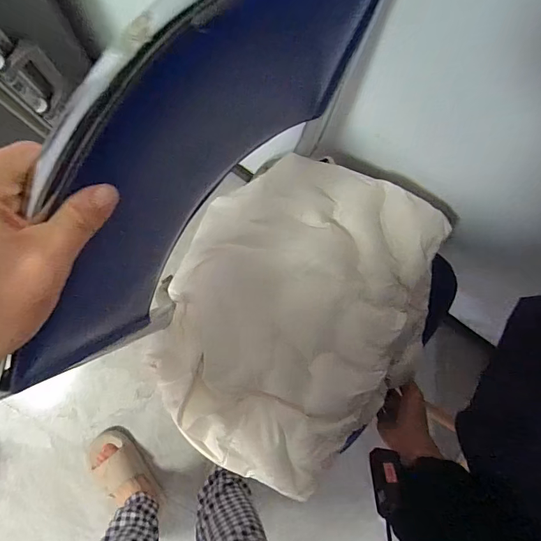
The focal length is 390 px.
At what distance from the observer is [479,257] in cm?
59.4

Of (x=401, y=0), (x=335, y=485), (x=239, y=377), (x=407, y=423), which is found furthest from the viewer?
(x=335, y=485)

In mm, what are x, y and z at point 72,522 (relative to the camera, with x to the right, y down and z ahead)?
(-479, 609, 943)

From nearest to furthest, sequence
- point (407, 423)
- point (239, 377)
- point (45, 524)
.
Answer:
point (239, 377) < point (407, 423) < point (45, 524)

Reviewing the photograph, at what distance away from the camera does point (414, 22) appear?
640 mm

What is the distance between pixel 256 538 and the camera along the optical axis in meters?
0.680

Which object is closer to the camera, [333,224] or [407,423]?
[333,224]

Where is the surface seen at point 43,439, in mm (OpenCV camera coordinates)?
(-568, 421, 973)

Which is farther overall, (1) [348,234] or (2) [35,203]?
(1) [348,234]

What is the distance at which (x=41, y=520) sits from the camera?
94.4 cm

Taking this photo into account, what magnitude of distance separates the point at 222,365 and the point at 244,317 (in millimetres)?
59

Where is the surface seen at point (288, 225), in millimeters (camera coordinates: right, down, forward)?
(21, -53, 455)

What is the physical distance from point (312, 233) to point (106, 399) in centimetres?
80.5

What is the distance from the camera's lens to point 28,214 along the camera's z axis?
0.606ft

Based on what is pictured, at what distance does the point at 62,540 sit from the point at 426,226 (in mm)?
1083

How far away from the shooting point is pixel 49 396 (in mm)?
982

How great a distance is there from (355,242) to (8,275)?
1.229 ft

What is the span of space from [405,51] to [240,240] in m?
0.476

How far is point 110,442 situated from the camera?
3.165ft

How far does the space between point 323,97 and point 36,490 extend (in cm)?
110.6

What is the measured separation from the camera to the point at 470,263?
61.5 cm

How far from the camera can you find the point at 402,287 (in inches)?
18.97

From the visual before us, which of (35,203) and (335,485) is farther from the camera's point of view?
(335,485)
